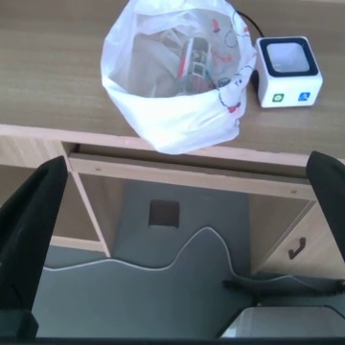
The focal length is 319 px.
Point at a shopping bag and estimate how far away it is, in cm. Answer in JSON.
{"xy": [170, 76], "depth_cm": 54.6}
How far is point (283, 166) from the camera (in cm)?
56.0
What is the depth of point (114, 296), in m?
0.992
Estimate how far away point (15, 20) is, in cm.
65.7
